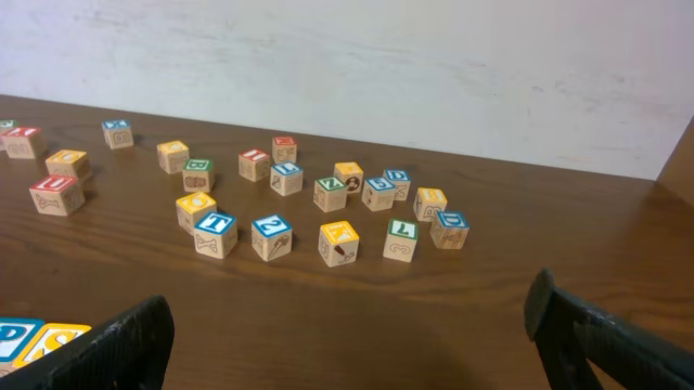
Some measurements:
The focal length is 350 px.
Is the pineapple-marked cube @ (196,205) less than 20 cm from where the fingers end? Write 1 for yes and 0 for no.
0
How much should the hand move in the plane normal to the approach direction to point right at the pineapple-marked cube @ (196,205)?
14.9 cm left, 8.6 cm down
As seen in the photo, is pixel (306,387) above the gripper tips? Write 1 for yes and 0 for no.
0
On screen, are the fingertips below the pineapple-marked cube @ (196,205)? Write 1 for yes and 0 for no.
1
